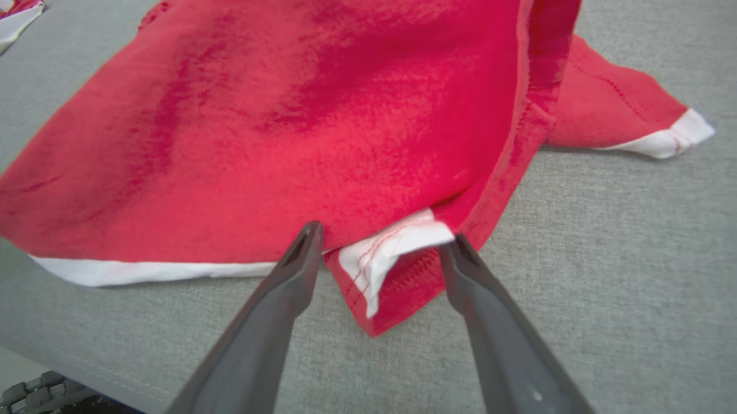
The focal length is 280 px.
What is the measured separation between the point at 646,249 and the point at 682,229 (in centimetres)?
1.8

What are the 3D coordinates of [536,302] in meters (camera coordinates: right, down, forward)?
(0.064, 0.036, 0.105)

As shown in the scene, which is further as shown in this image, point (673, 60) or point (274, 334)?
point (673, 60)

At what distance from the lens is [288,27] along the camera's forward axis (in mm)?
113

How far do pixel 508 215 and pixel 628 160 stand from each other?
0.059 metres

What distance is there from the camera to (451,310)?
0.110 metres

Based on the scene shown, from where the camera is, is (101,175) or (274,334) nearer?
(274,334)

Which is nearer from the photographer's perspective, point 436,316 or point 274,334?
point 274,334

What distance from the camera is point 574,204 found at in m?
0.115

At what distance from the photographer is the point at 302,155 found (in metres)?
0.127

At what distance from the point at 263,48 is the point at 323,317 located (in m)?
0.116

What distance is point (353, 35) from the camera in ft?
0.362

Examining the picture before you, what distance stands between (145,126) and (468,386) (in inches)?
6.75

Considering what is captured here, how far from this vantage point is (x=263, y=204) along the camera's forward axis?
0.415 ft

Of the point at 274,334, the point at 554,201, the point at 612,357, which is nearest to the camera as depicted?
the point at 274,334

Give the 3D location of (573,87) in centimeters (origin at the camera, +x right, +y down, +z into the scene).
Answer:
(9.0, -5.2, 12.0)

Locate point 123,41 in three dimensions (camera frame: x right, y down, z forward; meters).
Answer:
(-0.207, -0.140, 0.230)

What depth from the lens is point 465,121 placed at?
0.367 ft

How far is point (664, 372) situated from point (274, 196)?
0.527ft

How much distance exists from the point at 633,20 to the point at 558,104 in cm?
10.6

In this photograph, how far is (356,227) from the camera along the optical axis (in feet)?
0.369

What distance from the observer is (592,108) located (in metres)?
0.114

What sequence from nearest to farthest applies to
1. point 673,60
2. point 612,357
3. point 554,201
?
point 612,357 < point 554,201 < point 673,60
